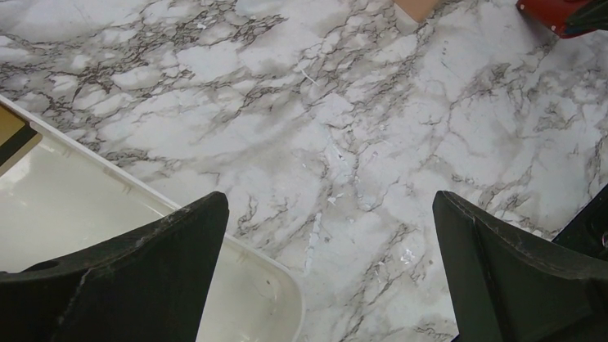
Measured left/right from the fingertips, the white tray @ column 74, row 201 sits 208mm left.
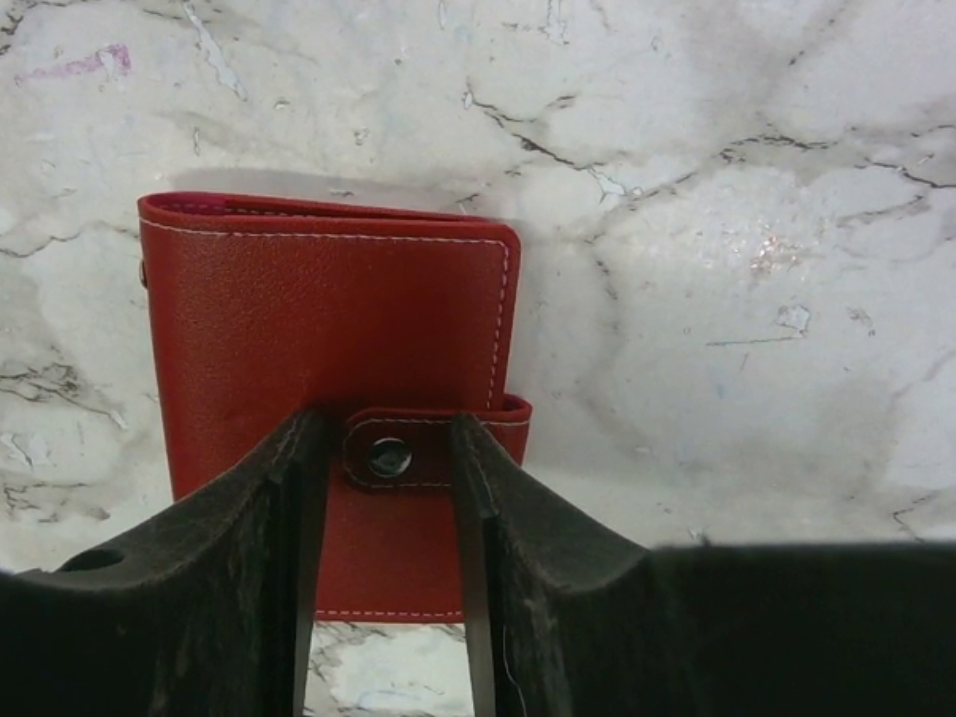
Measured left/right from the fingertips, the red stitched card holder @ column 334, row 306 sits 11mm left.
